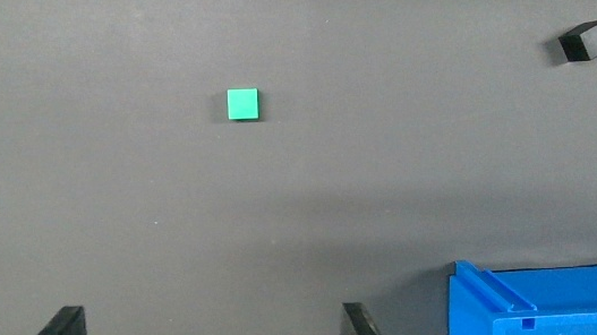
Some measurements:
Does the green cube at [242, 101] span more than 2 centimeters in width?
1) No
2) Yes
2) Yes

Horizontally in the photo, is the path from the green cube at [242, 101] to the blue bin at [525, 324] to the right or to the left?
1) right
2) left
1) right

Judging by the image, which way, down or up, should the blue bin at [525, 324] go to reach the green cube at [242, 101]?
1) down
2) up
2) up

